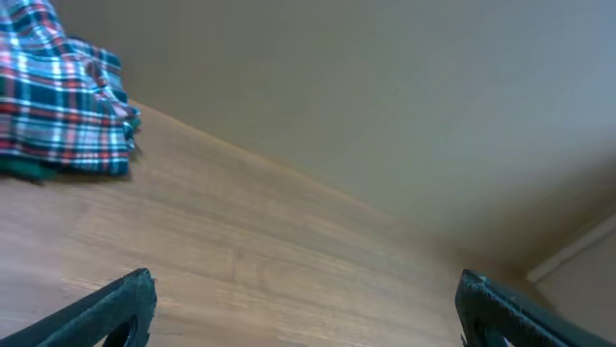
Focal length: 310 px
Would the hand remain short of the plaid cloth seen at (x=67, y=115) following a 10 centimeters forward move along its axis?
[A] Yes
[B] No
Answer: [A]
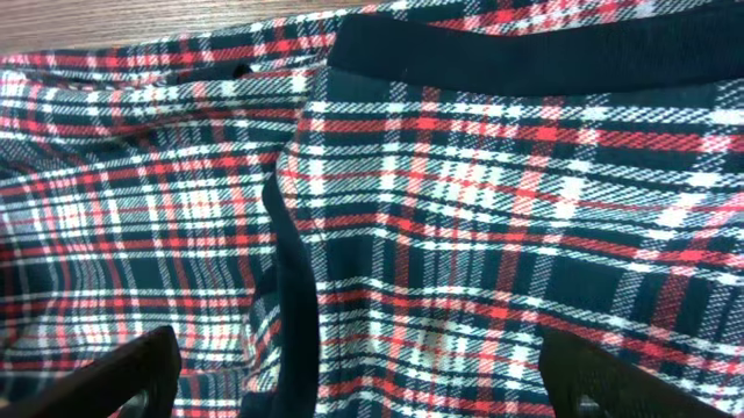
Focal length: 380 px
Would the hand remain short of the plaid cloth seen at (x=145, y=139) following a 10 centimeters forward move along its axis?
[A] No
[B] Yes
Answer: [A]
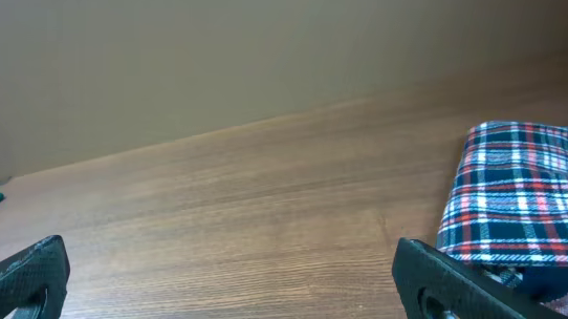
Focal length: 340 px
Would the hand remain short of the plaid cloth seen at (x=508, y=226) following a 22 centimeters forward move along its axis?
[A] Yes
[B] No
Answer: [B]
